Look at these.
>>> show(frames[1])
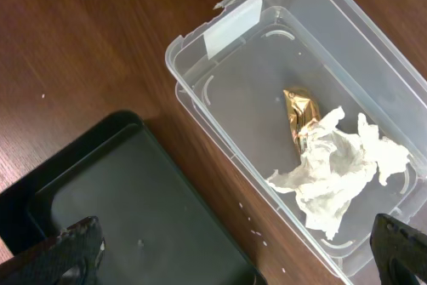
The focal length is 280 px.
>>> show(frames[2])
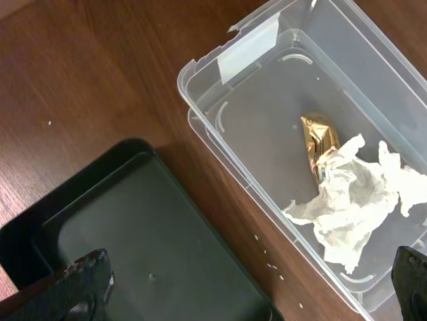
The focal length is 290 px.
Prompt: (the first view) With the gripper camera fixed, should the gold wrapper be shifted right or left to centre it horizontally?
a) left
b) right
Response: a) left

